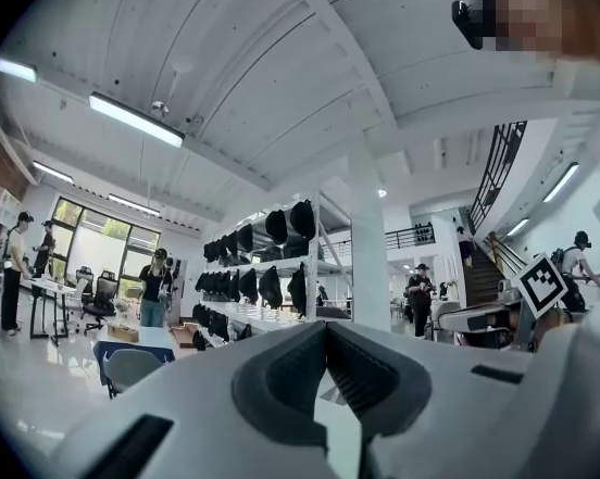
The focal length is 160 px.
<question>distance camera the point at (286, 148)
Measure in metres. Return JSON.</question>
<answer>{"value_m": 1.883}</answer>
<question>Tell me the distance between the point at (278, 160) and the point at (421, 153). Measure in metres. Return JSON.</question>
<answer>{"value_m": 4.357}</answer>
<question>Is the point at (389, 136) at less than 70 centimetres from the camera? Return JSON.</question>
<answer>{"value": false}</answer>
